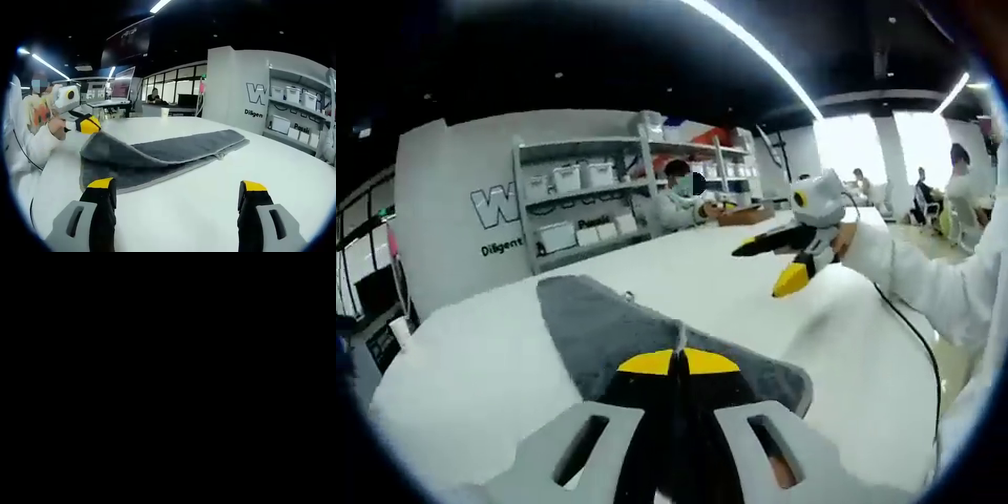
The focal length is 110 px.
closest to lens, the spot at x=181, y=217 or the spot at x=94, y=167	spot at x=181, y=217
true distance the spot at x=149, y=165 to the spot at x=235, y=118 (cm)	266.3
measured distance the grey towel at pixel x=173, y=155 to the spot at x=182, y=219 (cm)	19.3
